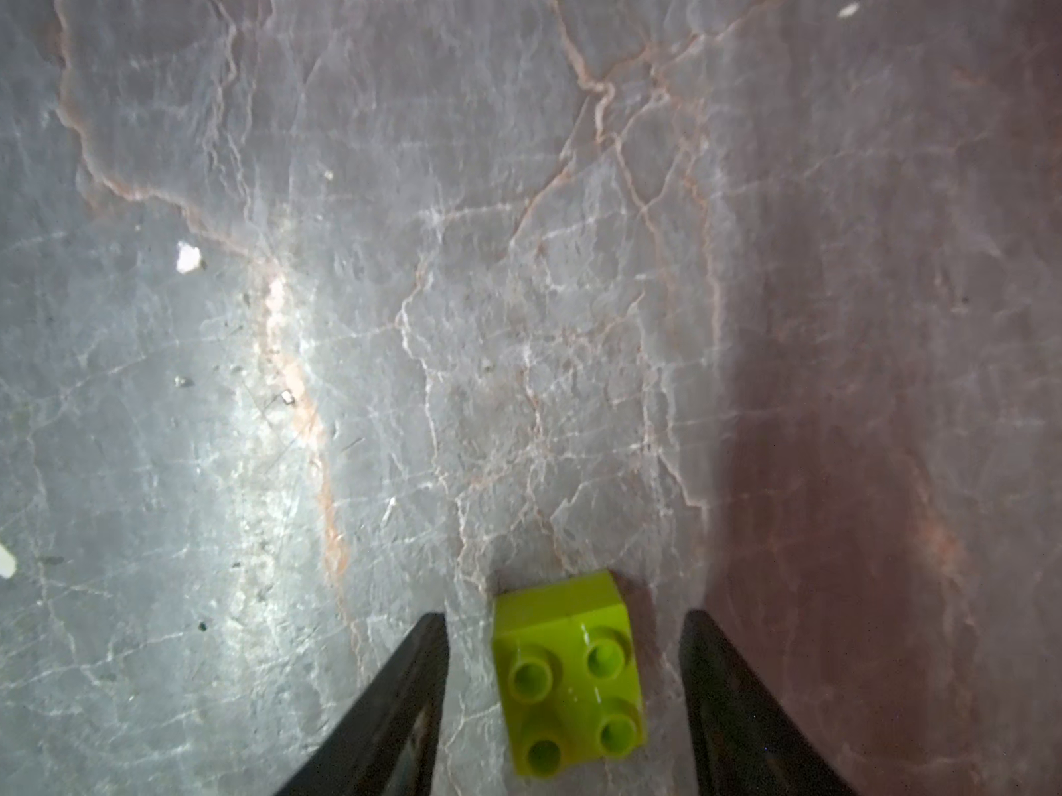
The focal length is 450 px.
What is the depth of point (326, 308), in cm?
11.1
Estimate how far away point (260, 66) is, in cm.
10.8
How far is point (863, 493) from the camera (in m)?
0.128
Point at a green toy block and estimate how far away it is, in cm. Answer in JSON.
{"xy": [562, 625], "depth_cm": 10.0}
